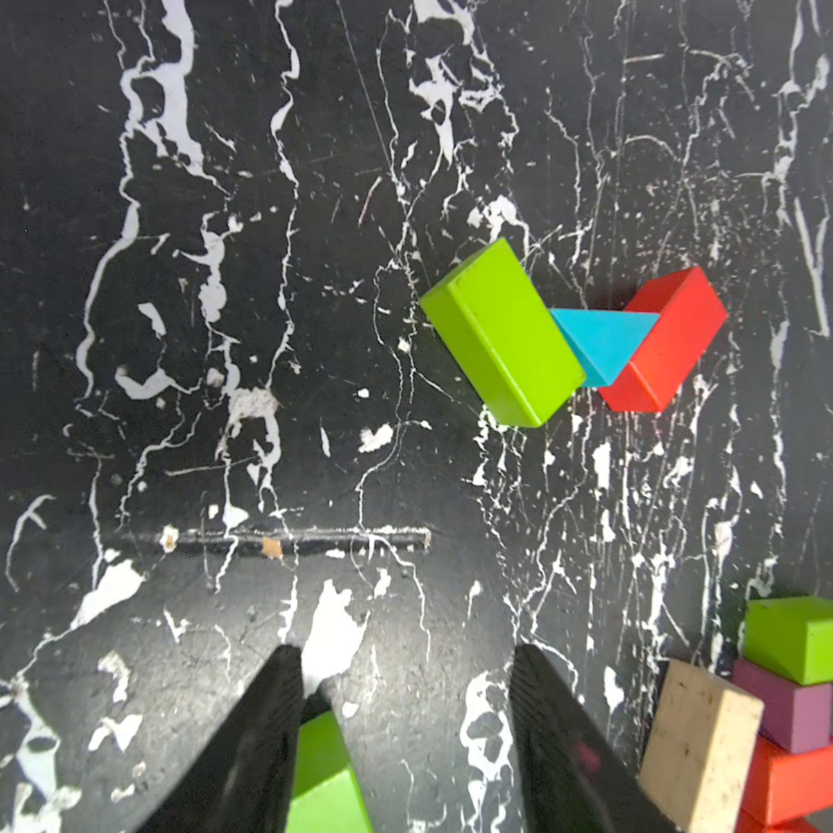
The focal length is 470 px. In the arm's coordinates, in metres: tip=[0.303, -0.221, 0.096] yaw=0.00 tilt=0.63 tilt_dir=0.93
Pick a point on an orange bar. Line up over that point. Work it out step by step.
Orange bar: pixel (796, 785)
Spot straight below the gripper: (321, 561)
Offset right in the picture ≈ 0.218 m
Offset up in the picture ≈ -0.115 m
Picture right, in the arm's axes = (cos(yaw), sin(yaw)) = (cos(0.00), sin(0.00)) = (1.000, 0.000)
Picture up, in the arm's axes = (-sin(yaw), cos(yaw)) = (0.000, 1.000)
Move = offset right · picture right + offset up · picture up = 0.218 · (1.000, 0.000) + (-0.115) · (0.000, 1.000) = (0.218, -0.115) m
New position = tip + move = (0.303, -0.221) + (0.218, -0.115) = (0.521, -0.336) m
Length of the move = √(0.218² + (-0.115)²) = 0.246 m
Lined up already (within 0.02 m)? 0.246 ≥ 0.02, so no
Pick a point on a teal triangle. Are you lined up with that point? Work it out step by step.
Teal triangle: pixel (602, 334)
Spot straight below the gripper: (321, 561)
Offset right in the picture ≈ 0.102 m
Offset up in the picture ≈ 0.078 m
Picture right, in the arm's axes = (cos(yaw), sin(yaw)) = (cos(0.00), sin(0.00)) = (1.000, 0.000)
Picture up, in the arm's axes = (-sin(yaw), cos(yaw)) = (0.000, 1.000)
Move = offset right · picture right + offset up · picture up = 0.102 · (1.000, 0.000) + 0.078 · (0.000, 1.000) = (0.102, 0.078) m
New position = tip + move = (0.303, -0.221) + (0.102, 0.078) = (0.405, -0.143) m
Length of the move = √(0.102² + 0.078²) = 0.128 m
Lined up (within 0.02 m)? 0.128 ≥ 0.02, so no
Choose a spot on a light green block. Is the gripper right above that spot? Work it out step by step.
Light green block: pixel (324, 796)
Spot straight below the gripper: (321, 561)
Offset right in the picture ≈ -0.005 m
Offset up in the picture ≈ -0.059 m
Picture right, in the arm's axes = (cos(yaw), sin(yaw)) = (cos(0.00), sin(0.00)) = (1.000, 0.000)
Picture up, in the arm's axes = (-sin(yaw), cos(yaw)) = (0.000, 1.000)
Move = offset right · picture right + offset up · picture up = -0.005 · (1.000, 0.000) + (-0.059) · (0.000, 1.000) = (-0.005, -0.059) m
New position = tip + move = (0.303, -0.221) + (-0.005, -0.059) = (0.298, -0.280) m
Length of the move = √((-0.005)² + (-0.059)²) = 0.059 m
Lined up (within 0.02 m)? 0.059 ≥ 0.02, so no
